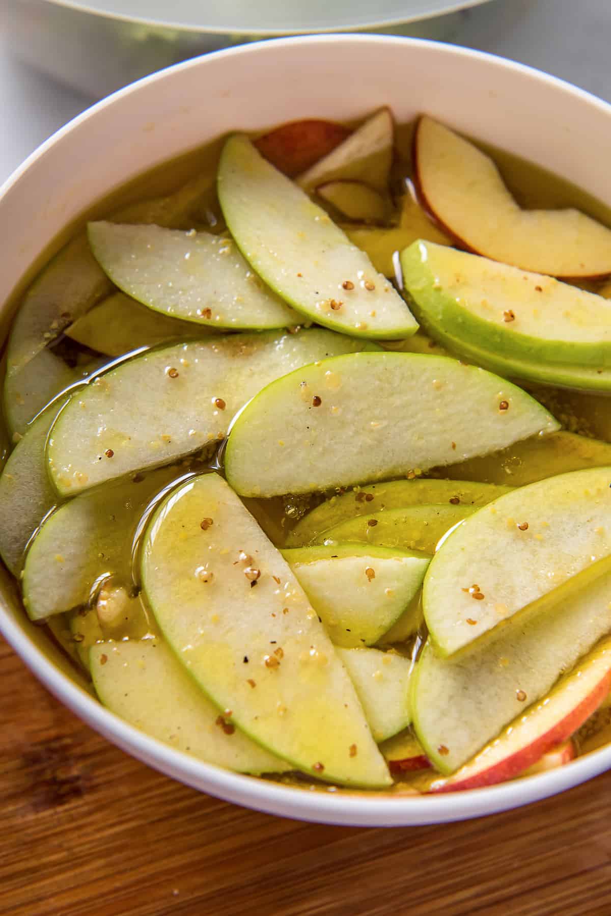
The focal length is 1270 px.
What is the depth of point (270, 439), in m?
0.266
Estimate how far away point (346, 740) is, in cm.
24.8
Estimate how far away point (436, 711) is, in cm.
25.3
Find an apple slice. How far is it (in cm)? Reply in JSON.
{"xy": [373, 421], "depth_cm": 27.0}
